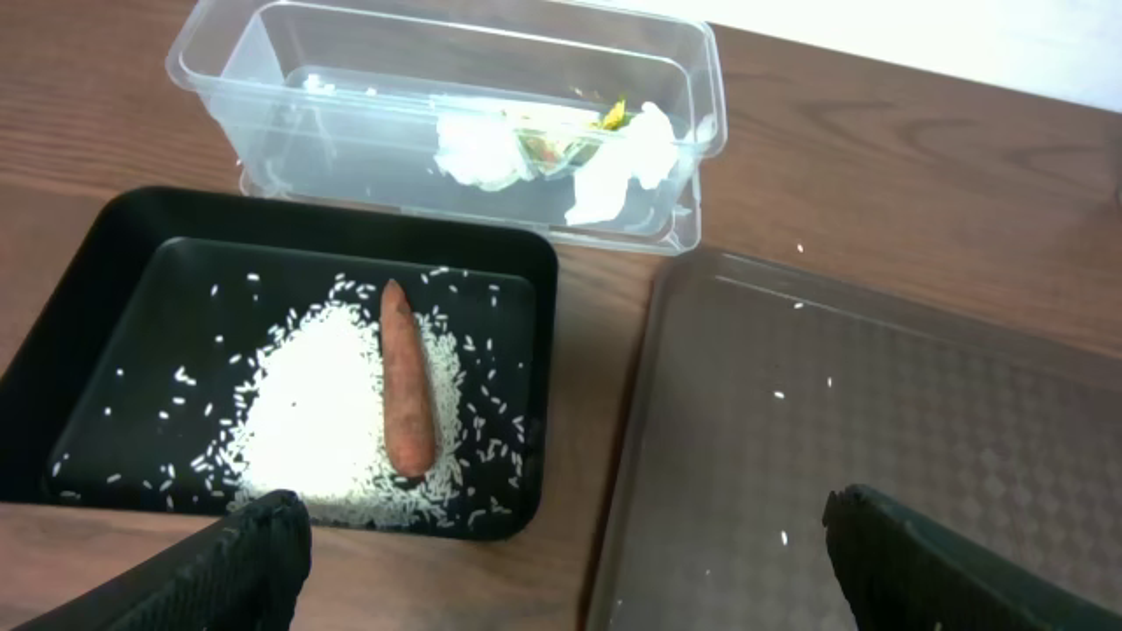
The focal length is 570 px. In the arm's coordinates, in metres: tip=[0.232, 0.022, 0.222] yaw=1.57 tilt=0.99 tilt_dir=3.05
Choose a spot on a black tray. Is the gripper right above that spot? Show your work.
Black tray: pixel (134, 318)
Going straight down, the gripper lands at: (499, 602)
Gap right in the image ≈ -0.229 m
Gap up in the image ≈ 0.148 m
Image right, in the arm's axes = (cos(yaw), sin(yaw)) = (cos(1.57), sin(1.57)) = (0.001, 1.000)
Image up, in the arm's axes = (-sin(yaw), cos(yaw)) = (-1.000, 0.001)
Move = gap right * image right + gap up * image up = -0.229 * (0.001, 1.000) + 0.148 * (-1.000, 0.001) = (-0.148, -0.229) m
New position = tip + move = (0.232, 0.022) + (-0.148, -0.229) = (0.084, -0.207) m
Distance to move = sqrt((-0.148)^2 + (-0.229)^2) = 0.273 m
Lined up (within 0.02 m)? 0.273 >= 0.02, so no
